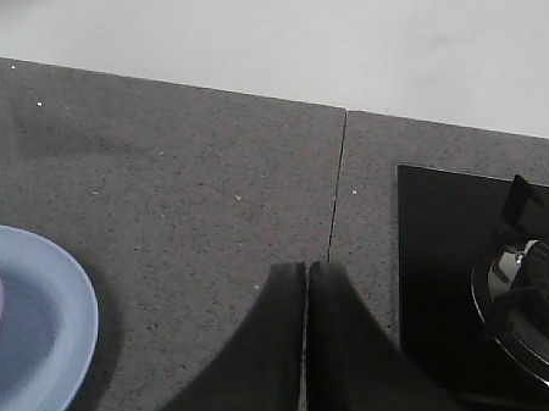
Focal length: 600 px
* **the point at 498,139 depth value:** 0.687 meters
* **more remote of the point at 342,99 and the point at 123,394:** The point at 342,99
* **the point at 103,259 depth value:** 0.507 meters
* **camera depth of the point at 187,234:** 0.534 meters
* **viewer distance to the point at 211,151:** 0.631 meters
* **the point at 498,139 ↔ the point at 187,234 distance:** 0.384 meters
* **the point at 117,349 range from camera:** 0.442 meters
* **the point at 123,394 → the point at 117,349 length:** 0.037 meters
